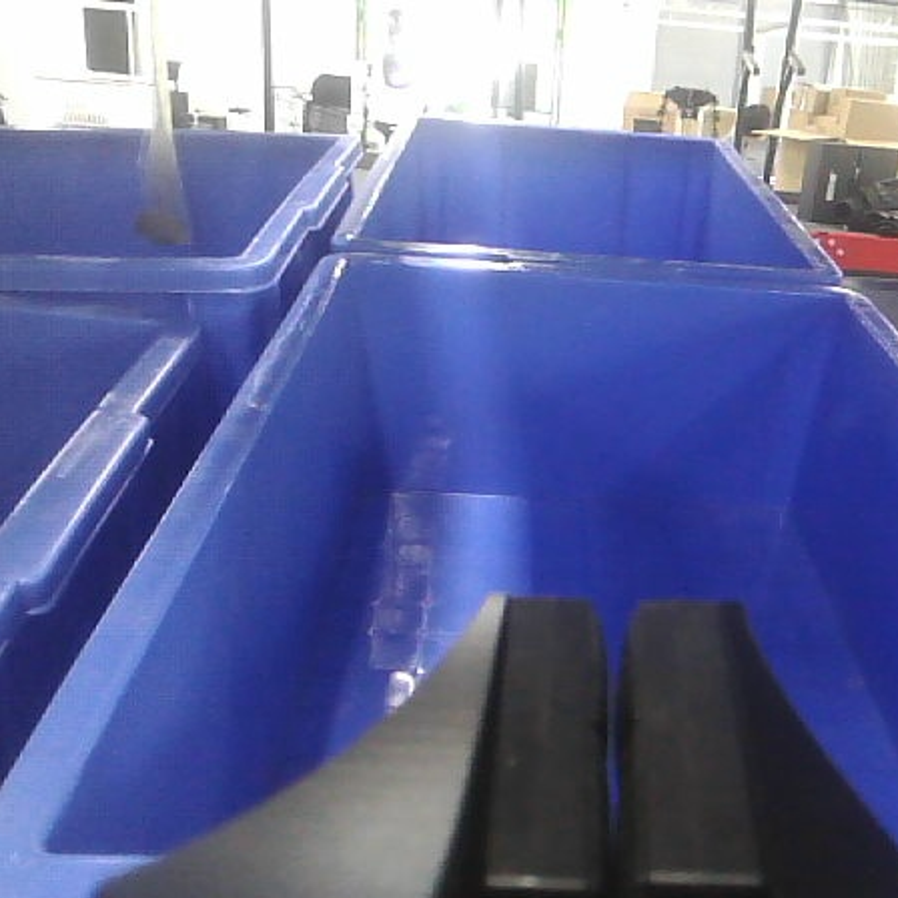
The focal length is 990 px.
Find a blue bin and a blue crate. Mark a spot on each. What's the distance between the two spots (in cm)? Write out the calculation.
Blue bin: pixel (458, 189), depth ≈ 106.5 cm
Blue crate: pixel (53, 195), depth ≈ 81.8 cm
Difference across the image ≈ 30.7 cm
Depth difference = 106.5 - 81.8 = 24.7 cm
Total distance = sqrt(difference across the image^2 + depth difference^2) = sqrt(30.7^2 + 24.7^2) = 39.4 cm
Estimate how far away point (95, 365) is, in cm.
52.2
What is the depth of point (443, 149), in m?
1.050
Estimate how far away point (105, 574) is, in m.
0.385
